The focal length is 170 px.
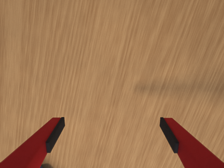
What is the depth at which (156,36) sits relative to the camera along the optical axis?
169 mm

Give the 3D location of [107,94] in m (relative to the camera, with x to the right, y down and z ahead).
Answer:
(-0.005, 0.012, 0.189)

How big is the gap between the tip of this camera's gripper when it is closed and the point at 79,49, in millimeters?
93

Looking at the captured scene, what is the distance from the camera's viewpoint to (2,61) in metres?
0.189

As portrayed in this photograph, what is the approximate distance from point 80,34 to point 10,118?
0.137m

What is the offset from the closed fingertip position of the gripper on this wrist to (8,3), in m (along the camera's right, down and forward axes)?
(-0.106, -0.109, 0.051)

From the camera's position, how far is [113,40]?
0.173 metres

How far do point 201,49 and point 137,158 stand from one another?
0.479 ft

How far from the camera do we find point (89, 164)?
0.713 ft

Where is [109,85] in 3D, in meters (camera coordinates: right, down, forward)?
(-0.003, 0.002, 0.186)

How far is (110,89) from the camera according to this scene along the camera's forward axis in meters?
0.188

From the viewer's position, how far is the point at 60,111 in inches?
7.87

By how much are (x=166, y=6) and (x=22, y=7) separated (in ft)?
0.474

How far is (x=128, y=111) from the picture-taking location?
0.633ft

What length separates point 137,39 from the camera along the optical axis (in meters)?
0.171

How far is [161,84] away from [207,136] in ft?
0.274

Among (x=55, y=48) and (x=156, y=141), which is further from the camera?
(x=156, y=141)

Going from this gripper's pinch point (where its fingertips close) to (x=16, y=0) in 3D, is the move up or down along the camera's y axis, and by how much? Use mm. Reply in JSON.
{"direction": "up", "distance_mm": 112}

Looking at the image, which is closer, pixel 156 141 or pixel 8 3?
pixel 8 3

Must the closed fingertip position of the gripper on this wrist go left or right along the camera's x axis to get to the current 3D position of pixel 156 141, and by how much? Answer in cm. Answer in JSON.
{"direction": "right", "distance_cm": 5.3}

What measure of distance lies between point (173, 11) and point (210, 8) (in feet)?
0.113

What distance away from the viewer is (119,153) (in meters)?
0.209

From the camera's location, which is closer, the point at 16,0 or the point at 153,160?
the point at 16,0

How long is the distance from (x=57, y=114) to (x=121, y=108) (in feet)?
0.253

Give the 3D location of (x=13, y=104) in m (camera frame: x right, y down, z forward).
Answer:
(-0.119, 0.025, 0.202)
